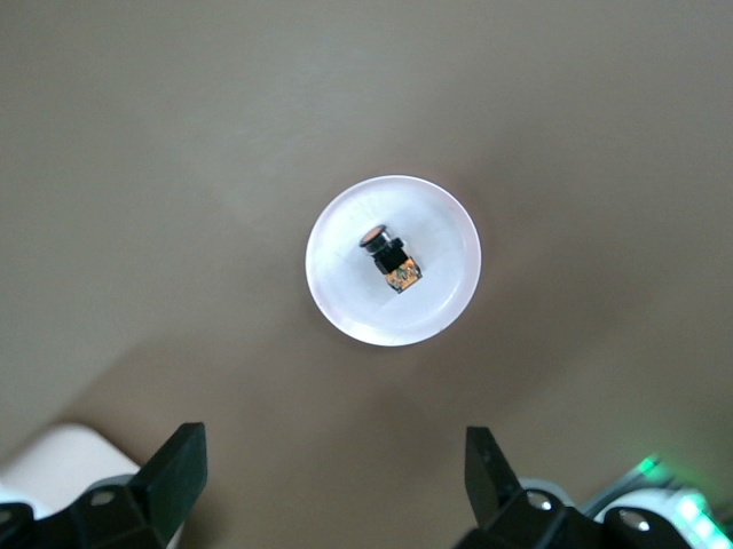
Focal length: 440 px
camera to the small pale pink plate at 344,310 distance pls 49.3 centimeters
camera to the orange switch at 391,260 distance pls 45.5 centimeters
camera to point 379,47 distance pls 43.3 centimeters
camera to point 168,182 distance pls 45.5 centimeters
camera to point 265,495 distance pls 56.0 centimeters
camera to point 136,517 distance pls 10.1 centimeters
